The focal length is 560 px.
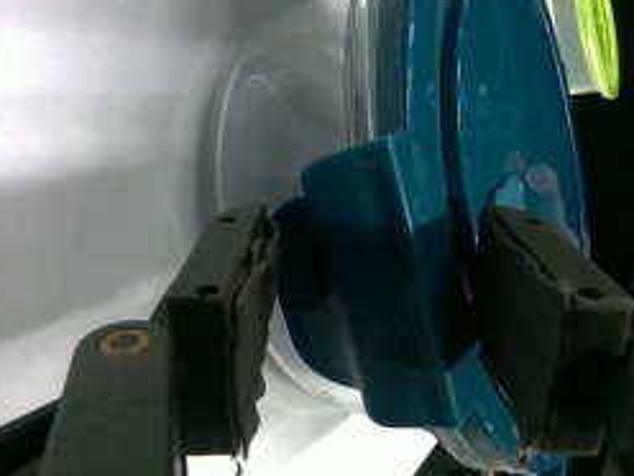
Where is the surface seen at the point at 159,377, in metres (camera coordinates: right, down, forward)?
(-0.017, 0.015, 0.062)

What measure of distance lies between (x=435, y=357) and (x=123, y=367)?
0.049 metres

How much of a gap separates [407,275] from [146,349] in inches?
1.58

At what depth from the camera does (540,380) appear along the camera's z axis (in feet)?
0.243

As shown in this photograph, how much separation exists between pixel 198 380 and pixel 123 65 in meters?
0.083

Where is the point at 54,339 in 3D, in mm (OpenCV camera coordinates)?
(-50, 19, 107)

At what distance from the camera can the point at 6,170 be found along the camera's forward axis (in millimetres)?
102

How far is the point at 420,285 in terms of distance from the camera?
86 millimetres

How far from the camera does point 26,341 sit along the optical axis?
102 mm

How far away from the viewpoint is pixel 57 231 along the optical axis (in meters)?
0.109

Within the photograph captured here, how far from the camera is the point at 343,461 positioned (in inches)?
7.06

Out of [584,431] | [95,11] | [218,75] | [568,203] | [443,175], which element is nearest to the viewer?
[584,431]

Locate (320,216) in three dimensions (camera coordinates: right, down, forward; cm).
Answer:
(0.1, -0.4, 9.0)

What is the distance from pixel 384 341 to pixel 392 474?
0.134 meters

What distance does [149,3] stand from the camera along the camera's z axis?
0.435 feet

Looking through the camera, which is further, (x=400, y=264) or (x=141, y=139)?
(x=141, y=139)

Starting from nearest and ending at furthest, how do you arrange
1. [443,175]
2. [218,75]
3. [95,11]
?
[443,175] → [95,11] → [218,75]

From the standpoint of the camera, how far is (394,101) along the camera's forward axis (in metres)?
0.088

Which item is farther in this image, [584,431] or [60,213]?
[60,213]

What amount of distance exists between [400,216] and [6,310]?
72mm

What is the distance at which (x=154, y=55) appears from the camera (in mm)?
133

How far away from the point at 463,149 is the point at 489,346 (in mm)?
36

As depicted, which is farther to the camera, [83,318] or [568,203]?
[568,203]
